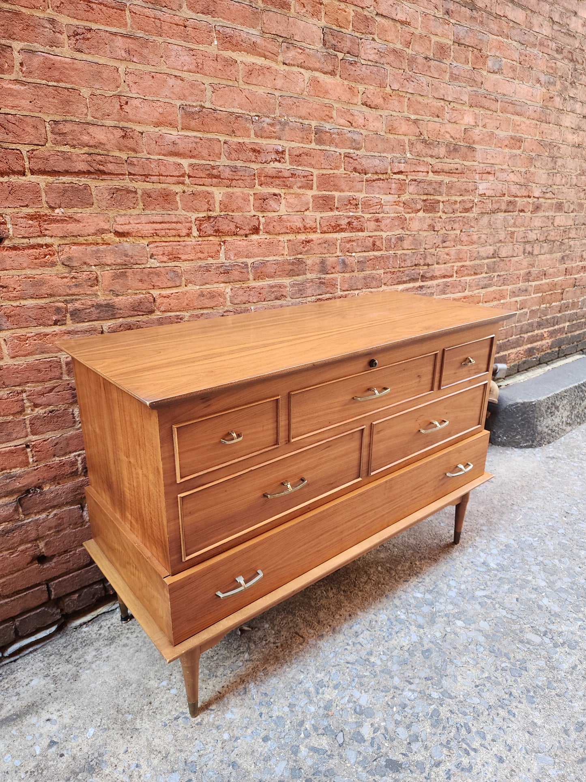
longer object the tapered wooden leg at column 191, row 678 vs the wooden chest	The wooden chest
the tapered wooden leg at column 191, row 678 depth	1.4m
